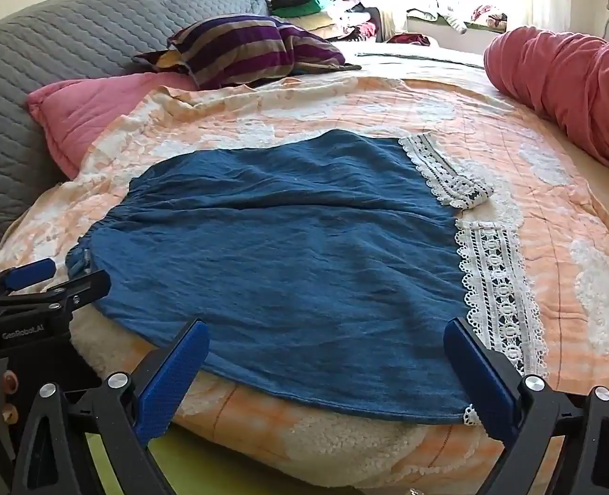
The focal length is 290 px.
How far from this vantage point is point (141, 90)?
2.017 feet

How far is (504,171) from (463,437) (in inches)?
14.71

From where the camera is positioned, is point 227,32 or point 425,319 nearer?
point 425,319

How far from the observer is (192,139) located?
0.544 m

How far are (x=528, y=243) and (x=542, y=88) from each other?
1.767ft

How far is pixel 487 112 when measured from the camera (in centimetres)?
51.4

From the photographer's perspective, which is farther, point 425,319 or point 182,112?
point 182,112

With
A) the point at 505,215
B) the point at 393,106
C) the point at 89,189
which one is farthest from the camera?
the point at 393,106

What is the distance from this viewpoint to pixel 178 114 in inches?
24.65

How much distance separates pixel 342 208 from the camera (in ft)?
0.969

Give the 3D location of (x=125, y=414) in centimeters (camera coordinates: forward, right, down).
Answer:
(5.4, -4.6, 4.2)

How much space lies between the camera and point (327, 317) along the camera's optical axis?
0.676ft

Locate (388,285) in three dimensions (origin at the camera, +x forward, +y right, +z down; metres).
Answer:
(0.219, 0.066, 0.030)

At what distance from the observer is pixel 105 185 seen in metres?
0.469

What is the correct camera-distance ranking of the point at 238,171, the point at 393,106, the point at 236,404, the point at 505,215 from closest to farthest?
the point at 236,404 → the point at 505,215 → the point at 238,171 → the point at 393,106

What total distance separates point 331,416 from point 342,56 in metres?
1.041

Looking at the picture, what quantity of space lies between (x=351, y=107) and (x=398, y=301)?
1.634ft

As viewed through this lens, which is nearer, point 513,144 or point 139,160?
point 513,144

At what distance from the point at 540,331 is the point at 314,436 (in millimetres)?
185

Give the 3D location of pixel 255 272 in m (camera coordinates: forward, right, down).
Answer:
(0.249, -0.043, 0.022)

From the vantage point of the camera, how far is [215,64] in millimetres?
675

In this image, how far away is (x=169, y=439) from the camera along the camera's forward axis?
0.603 feet

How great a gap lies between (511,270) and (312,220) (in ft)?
0.658
